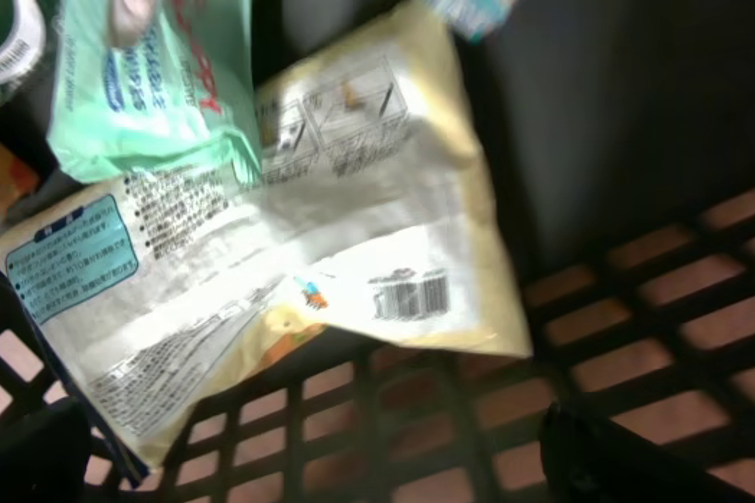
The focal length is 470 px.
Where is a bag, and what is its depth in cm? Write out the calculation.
Pixel: (183, 273)
Edges: (85, 394), (485, 168)
Apparent size = sqrt((485 - 85)**2 + (394 - 168)**2) = 459 px
Real size ~ 17.6 cm
Depth = focal length * real size / apparent size = 470 * 17.6 / 459 = 18.0 cm
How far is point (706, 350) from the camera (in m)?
0.143
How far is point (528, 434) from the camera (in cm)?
15.2
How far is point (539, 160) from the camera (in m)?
0.195
